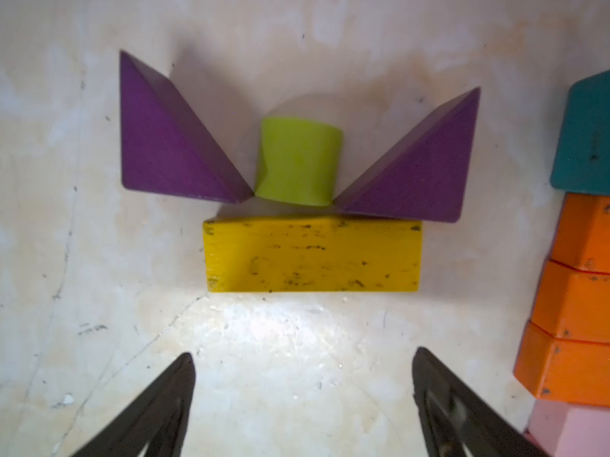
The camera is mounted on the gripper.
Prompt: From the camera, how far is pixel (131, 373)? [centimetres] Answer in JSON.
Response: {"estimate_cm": 13.4}

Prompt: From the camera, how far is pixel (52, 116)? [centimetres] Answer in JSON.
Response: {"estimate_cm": 11.3}

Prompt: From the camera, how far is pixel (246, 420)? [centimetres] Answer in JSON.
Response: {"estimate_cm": 13.9}

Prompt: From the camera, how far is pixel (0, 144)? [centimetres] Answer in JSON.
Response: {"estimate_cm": 11.5}

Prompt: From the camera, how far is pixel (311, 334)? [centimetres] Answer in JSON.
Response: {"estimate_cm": 13.1}

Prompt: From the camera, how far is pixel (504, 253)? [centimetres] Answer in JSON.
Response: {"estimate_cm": 12.5}

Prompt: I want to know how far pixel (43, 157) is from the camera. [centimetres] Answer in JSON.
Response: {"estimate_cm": 11.6}

